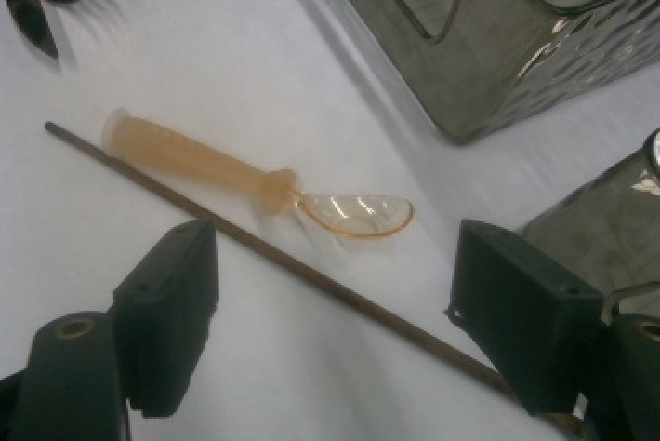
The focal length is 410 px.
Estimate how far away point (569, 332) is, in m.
0.067
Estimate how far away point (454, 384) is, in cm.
15.1
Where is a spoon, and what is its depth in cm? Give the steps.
Location: (361, 216)
Opposite edges: (103, 132), (402, 227)
Size in pixels = sqrt((402 - 103)^2 + (227 - 132)^2) = 314 px
Actual size ≈ 14.0 cm
Distance from the camera = focal length * actual size / size in pixels = 410 * 14.0 / 314 = 18.3 cm
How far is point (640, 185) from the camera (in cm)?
10.6
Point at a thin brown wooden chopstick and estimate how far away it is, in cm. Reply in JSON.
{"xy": [422, 341], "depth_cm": 15.5}
